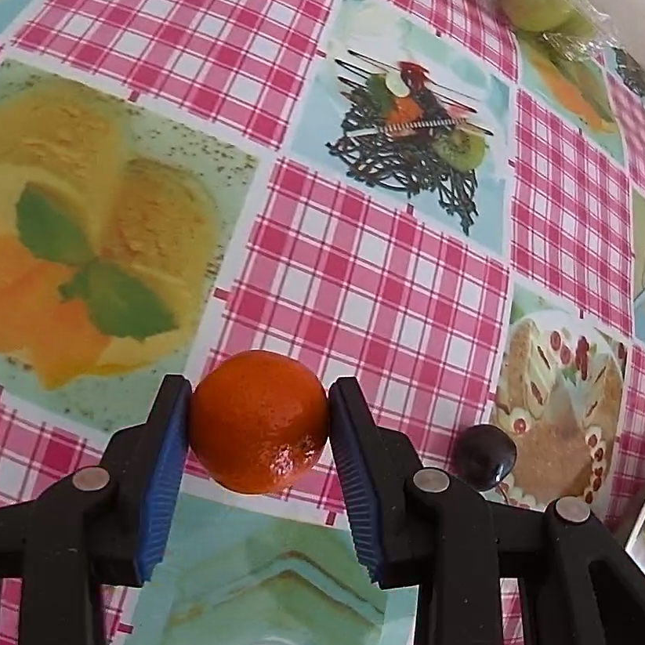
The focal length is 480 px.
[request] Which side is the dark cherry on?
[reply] right
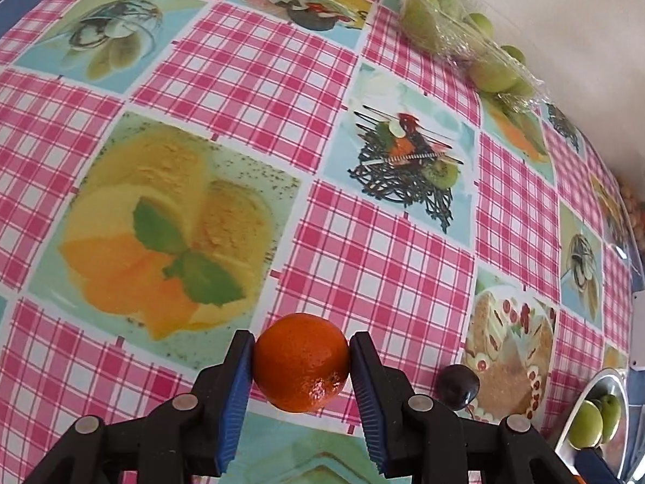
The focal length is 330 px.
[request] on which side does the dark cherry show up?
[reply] right
